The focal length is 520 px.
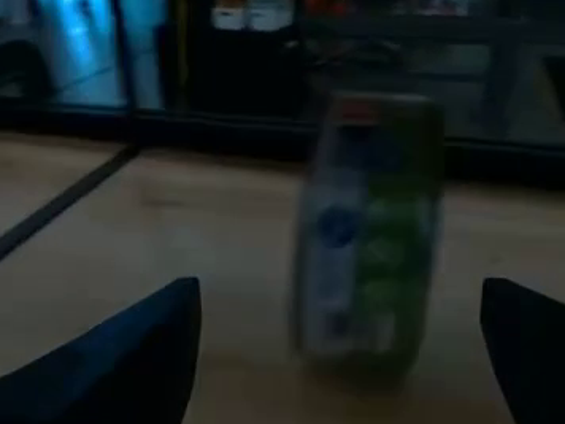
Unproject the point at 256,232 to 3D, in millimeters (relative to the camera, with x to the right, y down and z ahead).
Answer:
(-12, 10, 242)

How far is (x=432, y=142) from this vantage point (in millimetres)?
128

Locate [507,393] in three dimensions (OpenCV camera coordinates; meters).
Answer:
(0.041, 0.033, 0.094)

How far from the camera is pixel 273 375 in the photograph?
166 millimetres

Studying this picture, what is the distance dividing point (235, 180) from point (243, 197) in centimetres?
2.1

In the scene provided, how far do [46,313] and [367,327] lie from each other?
131mm

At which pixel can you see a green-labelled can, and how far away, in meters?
[364,235], 0.121 meters

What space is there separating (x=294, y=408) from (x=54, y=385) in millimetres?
106

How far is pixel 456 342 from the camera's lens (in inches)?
6.90

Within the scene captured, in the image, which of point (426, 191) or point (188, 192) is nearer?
point (426, 191)

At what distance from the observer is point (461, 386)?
159 millimetres

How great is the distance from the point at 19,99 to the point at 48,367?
1.197 ft

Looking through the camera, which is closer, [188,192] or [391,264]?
[391,264]

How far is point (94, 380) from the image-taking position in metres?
0.06

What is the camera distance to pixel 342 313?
0.13 meters

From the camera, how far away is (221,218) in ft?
0.83

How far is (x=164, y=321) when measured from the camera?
0.08m

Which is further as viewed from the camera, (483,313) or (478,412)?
(478,412)
